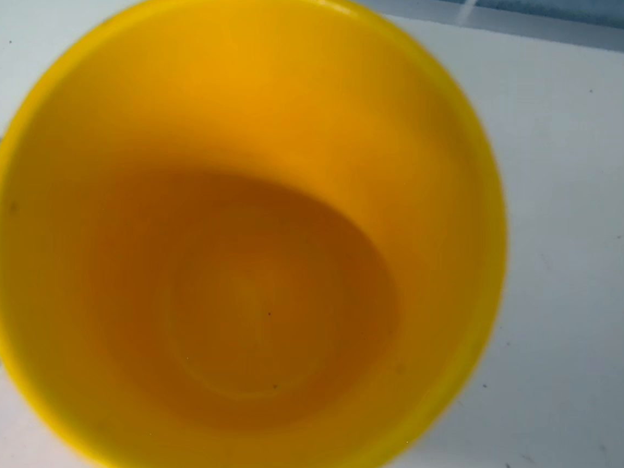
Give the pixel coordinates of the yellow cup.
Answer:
(241,243)

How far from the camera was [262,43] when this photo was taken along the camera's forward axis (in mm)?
72

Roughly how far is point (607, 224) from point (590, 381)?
0.066 m

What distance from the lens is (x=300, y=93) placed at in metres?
0.079

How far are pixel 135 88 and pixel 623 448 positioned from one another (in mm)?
206

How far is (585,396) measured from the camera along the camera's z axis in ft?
0.544

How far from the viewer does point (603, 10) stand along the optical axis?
0.242 metres

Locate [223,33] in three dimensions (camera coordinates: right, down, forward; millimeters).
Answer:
(-17, -36, 69)

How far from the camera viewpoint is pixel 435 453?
0.150 metres

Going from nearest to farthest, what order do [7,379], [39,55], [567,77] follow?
[7,379], [39,55], [567,77]

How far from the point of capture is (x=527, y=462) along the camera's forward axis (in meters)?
0.155

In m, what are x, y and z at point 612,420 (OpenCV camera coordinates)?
(0.114, 0.068, 0.164)

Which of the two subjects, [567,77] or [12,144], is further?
[567,77]

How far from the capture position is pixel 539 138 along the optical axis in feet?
0.658

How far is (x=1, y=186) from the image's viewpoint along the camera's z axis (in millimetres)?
52

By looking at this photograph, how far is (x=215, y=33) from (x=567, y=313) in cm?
17.6

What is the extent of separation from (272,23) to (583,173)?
183mm

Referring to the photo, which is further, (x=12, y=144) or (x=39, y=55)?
(x=39, y=55)
